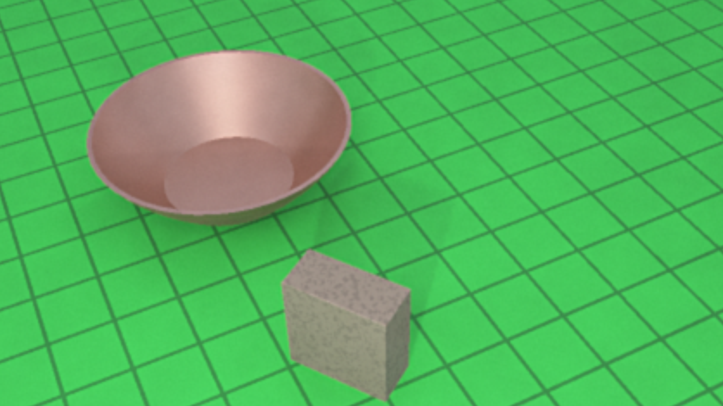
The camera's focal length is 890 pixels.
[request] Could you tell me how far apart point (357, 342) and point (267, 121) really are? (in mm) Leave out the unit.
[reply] 337
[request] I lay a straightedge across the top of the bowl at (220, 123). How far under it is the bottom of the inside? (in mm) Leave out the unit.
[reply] 67
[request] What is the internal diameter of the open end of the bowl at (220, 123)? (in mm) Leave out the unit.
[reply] 235
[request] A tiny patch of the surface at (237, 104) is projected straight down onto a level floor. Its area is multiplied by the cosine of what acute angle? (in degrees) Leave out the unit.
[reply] 48
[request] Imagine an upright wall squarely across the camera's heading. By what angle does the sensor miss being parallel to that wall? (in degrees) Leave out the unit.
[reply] 43
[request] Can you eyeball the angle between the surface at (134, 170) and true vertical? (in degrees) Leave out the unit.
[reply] 41
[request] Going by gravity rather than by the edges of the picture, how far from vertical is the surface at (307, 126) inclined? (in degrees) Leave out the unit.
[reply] 41
